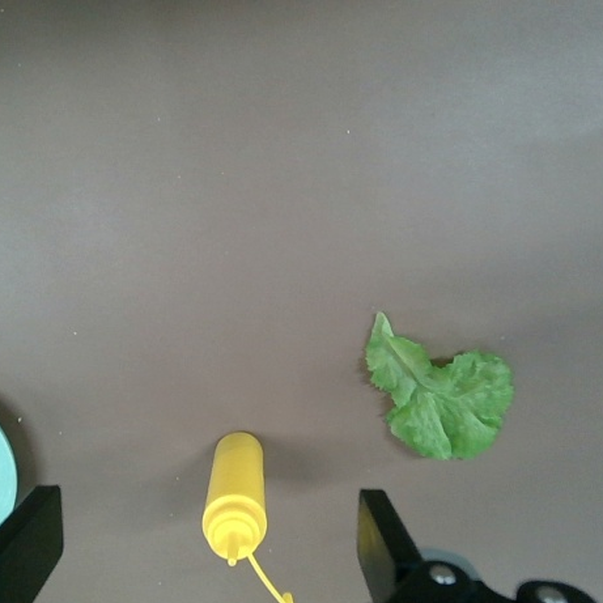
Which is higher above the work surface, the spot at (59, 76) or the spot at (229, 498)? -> The one that's higher is the spot at (229, 498).
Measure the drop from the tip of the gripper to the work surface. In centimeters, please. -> To bring its tips level with the work surface, the hand must descend 32.8 centimeters.
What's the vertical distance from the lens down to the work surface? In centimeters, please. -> The lens's height over the work surface is 48.1 centimeters.
